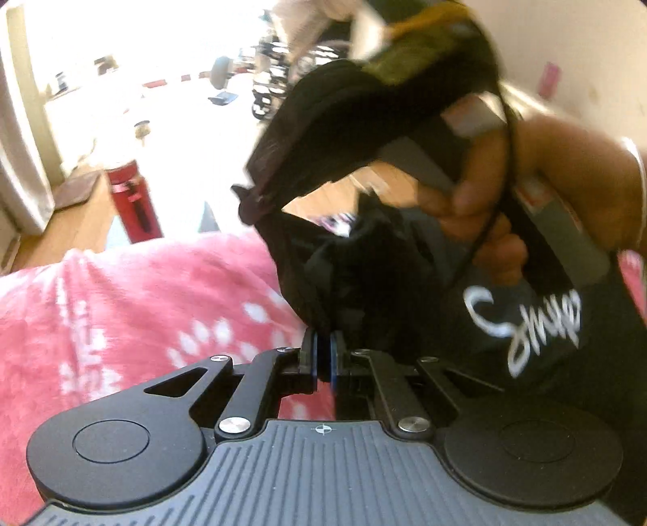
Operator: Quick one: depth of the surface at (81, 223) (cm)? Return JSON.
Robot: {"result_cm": 92.2}
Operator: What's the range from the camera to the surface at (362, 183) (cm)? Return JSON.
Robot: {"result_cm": 115.5}
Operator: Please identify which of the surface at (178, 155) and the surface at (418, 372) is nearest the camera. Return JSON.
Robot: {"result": "surface at (418, 372)"}
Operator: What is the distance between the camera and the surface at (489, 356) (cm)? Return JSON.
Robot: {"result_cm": 21.8}
